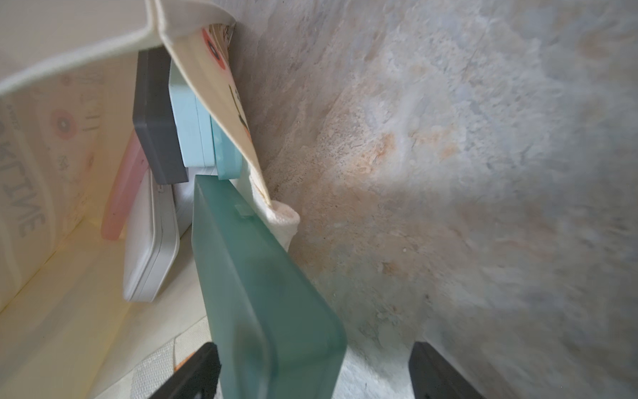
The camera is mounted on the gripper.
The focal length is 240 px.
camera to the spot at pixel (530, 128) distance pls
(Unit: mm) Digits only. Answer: 94
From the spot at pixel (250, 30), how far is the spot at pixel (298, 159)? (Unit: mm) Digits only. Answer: 207
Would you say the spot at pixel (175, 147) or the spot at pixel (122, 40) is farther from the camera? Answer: spot at pixel (175, 147)
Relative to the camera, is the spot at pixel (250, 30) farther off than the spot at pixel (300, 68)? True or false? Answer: true
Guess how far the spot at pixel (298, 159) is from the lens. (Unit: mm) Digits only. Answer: 195
